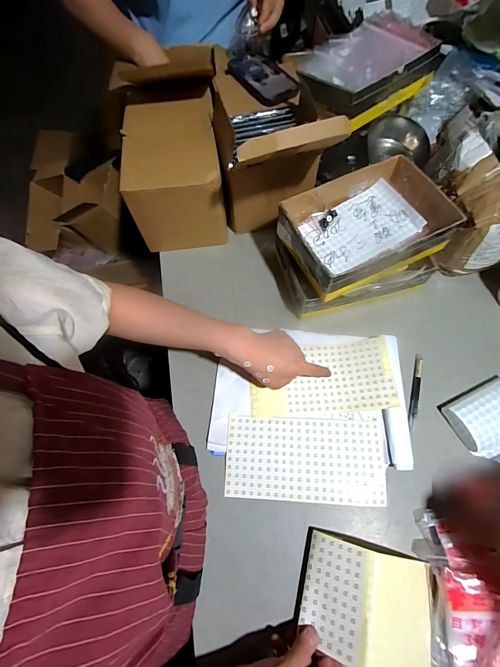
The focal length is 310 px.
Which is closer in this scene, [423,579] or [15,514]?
[15,514]

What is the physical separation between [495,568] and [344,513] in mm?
184

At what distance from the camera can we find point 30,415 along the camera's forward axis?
0.209 metres

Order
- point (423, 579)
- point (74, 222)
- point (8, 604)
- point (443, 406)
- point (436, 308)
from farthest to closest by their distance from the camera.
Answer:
point (74, 222), point (436, 308), point (443, 406), point (423, 579), point (8, 604)

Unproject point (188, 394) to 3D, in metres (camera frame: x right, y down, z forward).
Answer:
(-0.107, 0.107, 0.544)

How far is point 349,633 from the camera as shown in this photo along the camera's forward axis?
38.1cm

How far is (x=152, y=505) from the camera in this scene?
0.254 m

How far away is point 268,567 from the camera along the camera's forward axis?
1.479 feet

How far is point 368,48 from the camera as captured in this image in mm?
659

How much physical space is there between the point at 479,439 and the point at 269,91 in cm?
71.1

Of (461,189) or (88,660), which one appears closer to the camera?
(88,660)

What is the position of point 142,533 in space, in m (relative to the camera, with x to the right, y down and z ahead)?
(-0.082, 0.152, 0.238)

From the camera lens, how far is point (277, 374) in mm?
464

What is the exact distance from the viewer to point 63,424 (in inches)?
8.85

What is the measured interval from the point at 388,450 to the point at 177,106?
73.0 cm

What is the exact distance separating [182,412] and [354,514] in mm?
307

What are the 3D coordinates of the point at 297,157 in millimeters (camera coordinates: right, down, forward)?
(80, -297, 525)

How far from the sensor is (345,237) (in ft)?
1.816

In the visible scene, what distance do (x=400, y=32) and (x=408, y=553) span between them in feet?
3.137

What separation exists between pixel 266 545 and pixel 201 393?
0.822ft

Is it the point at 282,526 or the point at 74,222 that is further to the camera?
the point at 74,222

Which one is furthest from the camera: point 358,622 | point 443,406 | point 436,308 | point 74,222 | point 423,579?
point 74,222

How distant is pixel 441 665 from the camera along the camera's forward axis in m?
0.393
